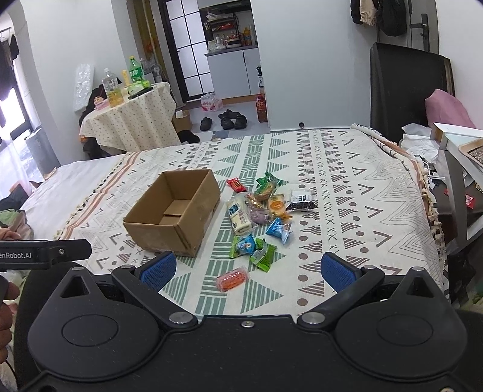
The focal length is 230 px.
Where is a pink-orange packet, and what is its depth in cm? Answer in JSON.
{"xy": [232, 278], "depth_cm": 37.9}
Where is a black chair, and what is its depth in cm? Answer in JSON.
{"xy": [407, 91], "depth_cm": 60.2}
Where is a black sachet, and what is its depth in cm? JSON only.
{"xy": [301, 201], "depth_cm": 48.4}
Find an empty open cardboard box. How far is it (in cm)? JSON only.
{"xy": [174, 211], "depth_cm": 56.5}
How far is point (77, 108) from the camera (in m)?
1.409
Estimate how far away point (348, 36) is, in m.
1.176
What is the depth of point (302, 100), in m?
1.605
